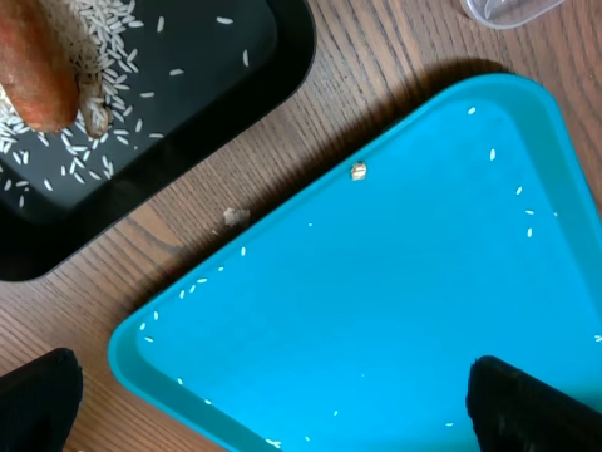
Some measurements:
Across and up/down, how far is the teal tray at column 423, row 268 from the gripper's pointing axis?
right by 9.6 cm / down by 6.7 cm
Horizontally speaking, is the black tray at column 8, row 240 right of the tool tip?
no
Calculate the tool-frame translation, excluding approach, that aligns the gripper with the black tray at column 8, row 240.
left by 13.6 cm / down by 2.4 cm
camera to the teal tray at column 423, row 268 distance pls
26.3 cm
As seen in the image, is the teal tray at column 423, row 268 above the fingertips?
yes
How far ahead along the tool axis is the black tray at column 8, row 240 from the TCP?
11.0 cm
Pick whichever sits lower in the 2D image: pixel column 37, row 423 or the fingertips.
pixel column 37, row 423
